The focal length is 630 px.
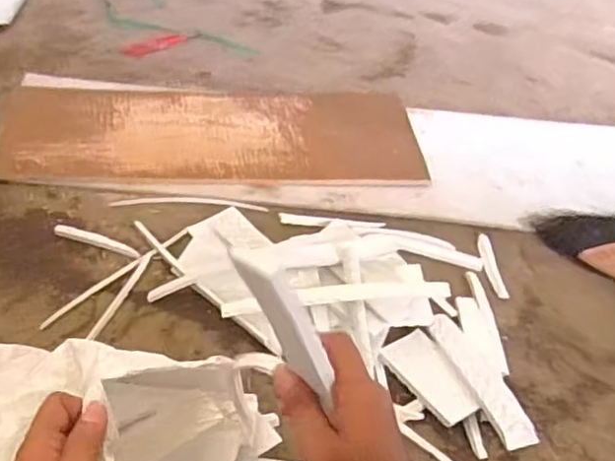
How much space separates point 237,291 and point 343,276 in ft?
0.469

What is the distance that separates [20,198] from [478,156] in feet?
2.404

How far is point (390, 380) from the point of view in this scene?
2.691 feet

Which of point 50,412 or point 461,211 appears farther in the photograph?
point 461,211

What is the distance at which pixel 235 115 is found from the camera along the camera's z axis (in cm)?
106.2

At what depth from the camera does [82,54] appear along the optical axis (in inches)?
43.76

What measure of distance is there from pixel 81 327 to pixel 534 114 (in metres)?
0.868

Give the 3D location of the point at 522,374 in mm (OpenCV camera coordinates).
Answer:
(263, 183, 856)

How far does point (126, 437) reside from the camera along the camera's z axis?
0.544 metres

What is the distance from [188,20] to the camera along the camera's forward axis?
1.181 m

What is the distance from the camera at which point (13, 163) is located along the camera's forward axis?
0.934 metres

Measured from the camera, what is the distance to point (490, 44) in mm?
1187

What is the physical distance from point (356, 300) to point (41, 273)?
43.5 cm

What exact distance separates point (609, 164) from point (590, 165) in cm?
2.6

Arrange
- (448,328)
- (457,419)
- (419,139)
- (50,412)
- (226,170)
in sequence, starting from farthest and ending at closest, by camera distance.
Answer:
(419,139) > (226,170) > (448,328) > (457,419) > (50,412)

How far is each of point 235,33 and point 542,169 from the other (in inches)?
22.42

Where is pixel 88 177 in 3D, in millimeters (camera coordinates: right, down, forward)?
(-339, -83, 940)

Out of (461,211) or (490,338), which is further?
(461,211)

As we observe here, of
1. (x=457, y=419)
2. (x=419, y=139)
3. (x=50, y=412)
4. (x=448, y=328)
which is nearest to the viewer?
(x=50, y=412)

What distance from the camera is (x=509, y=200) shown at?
40.33 inches

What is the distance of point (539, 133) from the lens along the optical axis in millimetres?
1175

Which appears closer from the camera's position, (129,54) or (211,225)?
(211,225)

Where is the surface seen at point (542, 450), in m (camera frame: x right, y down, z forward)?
(0.264, 0.255, 0.785)
